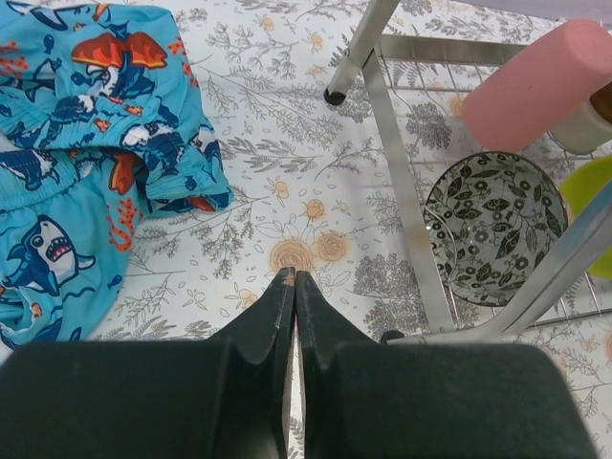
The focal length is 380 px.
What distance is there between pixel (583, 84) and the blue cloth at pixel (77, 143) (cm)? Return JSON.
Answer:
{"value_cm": 38.4}
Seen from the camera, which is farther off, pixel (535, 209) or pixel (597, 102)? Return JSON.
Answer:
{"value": "pixel (597, 102)"}
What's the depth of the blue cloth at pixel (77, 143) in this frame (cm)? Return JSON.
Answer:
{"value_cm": 25.8}
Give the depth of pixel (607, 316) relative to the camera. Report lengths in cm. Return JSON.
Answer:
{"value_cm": 40.0}
